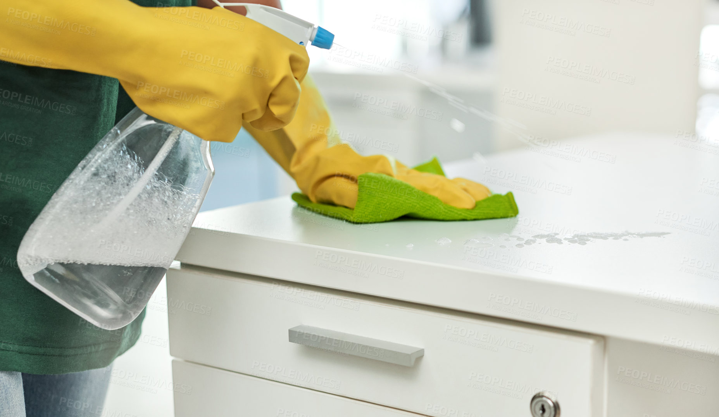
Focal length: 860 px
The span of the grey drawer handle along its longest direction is 0.11 m.
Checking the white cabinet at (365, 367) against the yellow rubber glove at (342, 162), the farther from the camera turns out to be the yellow rubber glove.
